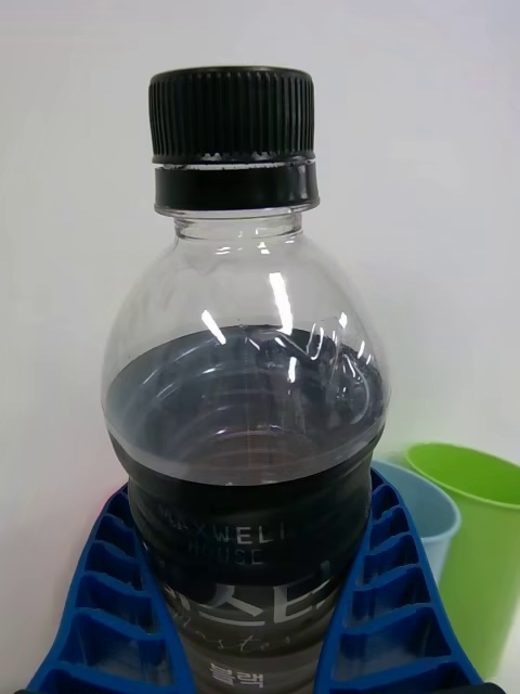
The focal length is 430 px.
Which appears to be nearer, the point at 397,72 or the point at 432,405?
the point at 397,72

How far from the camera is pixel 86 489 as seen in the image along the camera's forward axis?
391 mm

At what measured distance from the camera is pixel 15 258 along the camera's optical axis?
12.98 inches

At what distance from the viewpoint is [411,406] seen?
1.846 ft

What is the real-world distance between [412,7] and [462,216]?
22.5 centimetres

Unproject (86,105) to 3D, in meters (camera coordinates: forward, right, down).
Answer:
(0.331, -0.135, -0.191)

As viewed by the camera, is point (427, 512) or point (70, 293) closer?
point (70, 293)

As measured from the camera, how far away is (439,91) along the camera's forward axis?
0.461 metres

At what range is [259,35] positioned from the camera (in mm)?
375

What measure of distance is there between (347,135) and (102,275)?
281 millimetres

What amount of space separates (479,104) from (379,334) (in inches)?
11.34

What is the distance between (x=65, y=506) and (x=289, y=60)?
46.0 cm

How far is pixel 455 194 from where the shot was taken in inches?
19.81

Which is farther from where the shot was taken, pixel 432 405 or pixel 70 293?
pixel 432 405

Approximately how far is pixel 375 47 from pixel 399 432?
44.2cm

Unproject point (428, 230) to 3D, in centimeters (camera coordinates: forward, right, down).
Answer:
(50.1, 20.1, -14.0)

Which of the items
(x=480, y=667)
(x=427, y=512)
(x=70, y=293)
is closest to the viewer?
(x=70, y=293)

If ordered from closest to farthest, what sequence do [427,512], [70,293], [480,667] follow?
1. [70,293]
2. [427,512]
3. [480,667]

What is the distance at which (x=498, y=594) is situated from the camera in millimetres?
468

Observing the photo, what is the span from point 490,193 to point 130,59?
0.437 meters

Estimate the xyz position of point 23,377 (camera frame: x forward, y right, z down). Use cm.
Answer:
(34.8, -19.3, 2.4)

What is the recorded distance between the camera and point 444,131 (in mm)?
476

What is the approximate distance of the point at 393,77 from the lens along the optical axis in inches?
17.15
